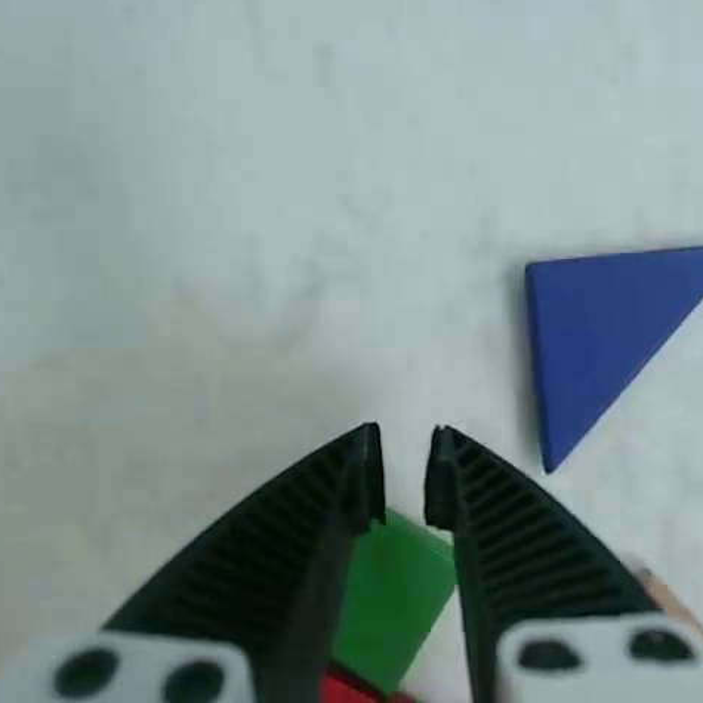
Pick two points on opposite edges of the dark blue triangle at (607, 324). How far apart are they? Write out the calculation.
Physical span ~ 3.3 cm
Edge pixels: (534, 262), (649, 360)
Apparent span = sqrt((649 - 534)**2 + (360 - 262)**2) = 151 px
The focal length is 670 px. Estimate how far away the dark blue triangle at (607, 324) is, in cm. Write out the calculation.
Depth = focal length * physical span / apparent span = 670 * 3.3 / 151 = 14.6 cm
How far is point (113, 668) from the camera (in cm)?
7.2
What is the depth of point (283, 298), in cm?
15.8
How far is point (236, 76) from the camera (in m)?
0.160
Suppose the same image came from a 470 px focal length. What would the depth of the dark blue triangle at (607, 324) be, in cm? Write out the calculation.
Depth = focal length * physical span / apparent span = 470 * 3.3 / 151 = 10.3 cm
